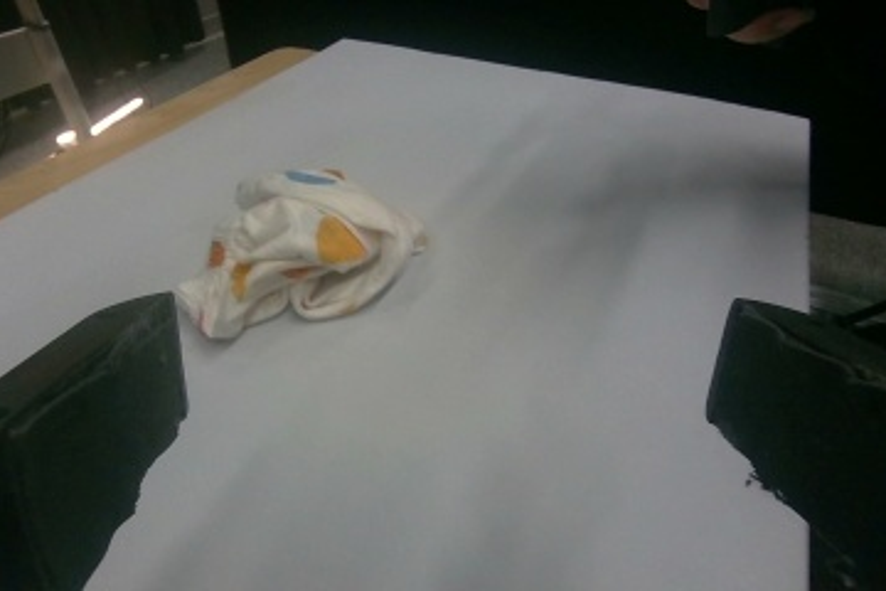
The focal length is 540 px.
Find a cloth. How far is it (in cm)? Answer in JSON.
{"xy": [296, 252], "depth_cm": 27.6}
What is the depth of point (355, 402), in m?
0.255
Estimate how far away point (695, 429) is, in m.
0.245
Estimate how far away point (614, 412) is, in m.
0.251
